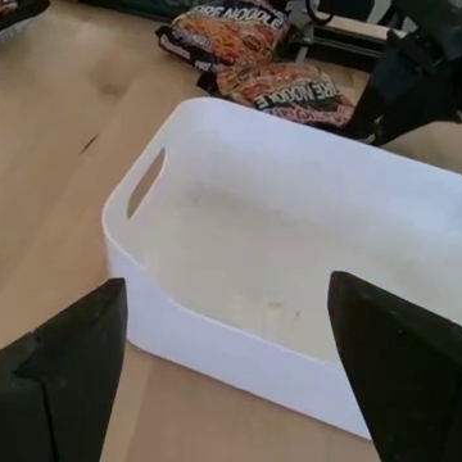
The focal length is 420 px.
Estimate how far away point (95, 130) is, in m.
0.351
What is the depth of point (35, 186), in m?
0.293
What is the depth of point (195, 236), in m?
0.281
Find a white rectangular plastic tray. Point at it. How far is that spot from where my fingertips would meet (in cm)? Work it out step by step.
Where the fingertips would meet: pixel (219, 300), depth ~ 10.9 cm
White rectangular plastic tray: pixel (281, 204), depth ~ 30.2 cm
Forward = object depth - fingertip depth = 30.2 - 10.9 = 19.3 cm
Right of the fingertips ~ 6.3 cm
Down from the fingertips ~ -3.6 cm
Distance = sqrt(forward**2 + right**2 + down**2) = sqrt(19.3**2 + 6.3**2 + (-3.6)**2) = 20.6 cm
